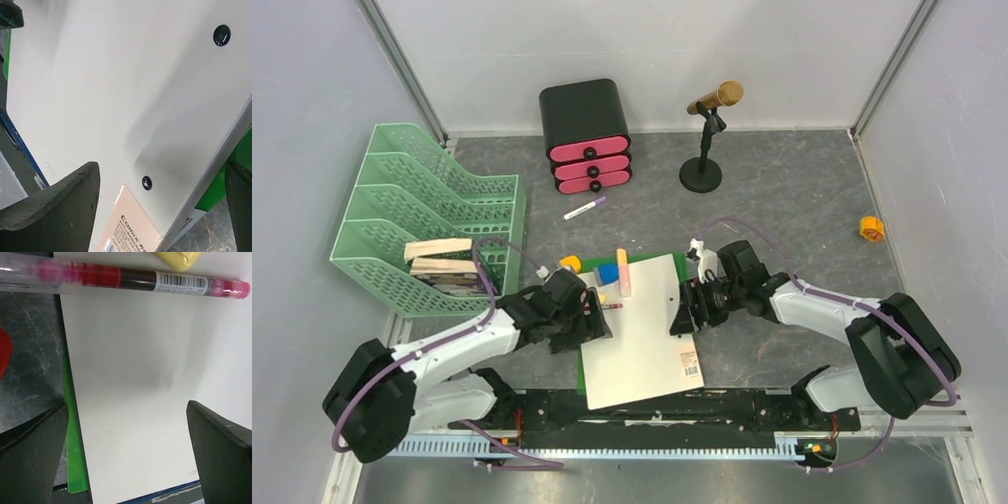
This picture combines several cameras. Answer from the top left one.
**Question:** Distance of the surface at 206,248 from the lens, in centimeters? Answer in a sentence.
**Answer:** In this image, the depth of the surface at 206,248 is roughly 18.2 centimeters.

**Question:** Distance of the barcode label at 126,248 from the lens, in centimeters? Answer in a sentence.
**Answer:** In this image, the depth of the barcode label at 126,248 is roughly 19.5 centimeters.

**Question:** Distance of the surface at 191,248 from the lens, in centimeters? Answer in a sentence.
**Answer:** In this image, the depth of the surface at 191,248 is roughly 19.2 centimeters.

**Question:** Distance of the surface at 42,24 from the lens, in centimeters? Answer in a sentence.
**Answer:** In this image, the depth of the surface at 42,24 is roughly 23.2 centimeters.

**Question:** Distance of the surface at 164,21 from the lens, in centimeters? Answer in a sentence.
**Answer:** In this image, the depth of the surface at 164,21 is roughly 13.7 centimeters.

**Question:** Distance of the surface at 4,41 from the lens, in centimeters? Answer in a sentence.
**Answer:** In this image, the depth of the surface at 4,41 is roughly 31.7 centimeters.

